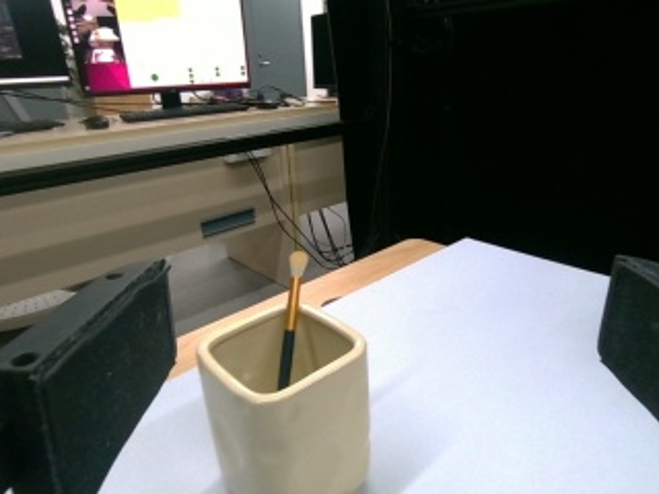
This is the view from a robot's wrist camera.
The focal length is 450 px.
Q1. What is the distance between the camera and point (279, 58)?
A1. 3808 millimetres

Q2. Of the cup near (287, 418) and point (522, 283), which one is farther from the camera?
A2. point (522, 283)

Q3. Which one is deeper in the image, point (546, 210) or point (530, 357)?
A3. point (546, 210)

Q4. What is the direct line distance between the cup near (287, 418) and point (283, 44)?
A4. 4012 millimetres

